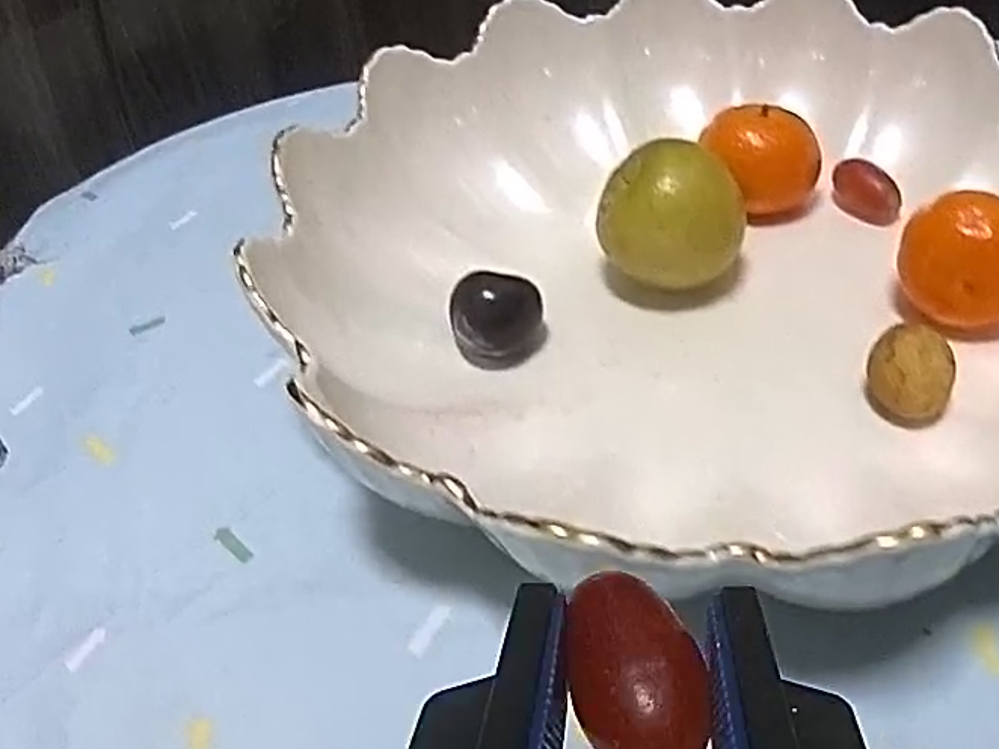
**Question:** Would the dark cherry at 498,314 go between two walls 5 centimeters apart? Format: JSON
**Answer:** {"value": true}

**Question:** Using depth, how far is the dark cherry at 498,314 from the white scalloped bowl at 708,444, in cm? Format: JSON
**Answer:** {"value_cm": 7.3}

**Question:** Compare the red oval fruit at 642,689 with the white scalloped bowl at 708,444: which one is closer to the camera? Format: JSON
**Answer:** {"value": "red oval fruit"}

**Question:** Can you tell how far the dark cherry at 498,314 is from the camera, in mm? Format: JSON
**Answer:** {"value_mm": 274}

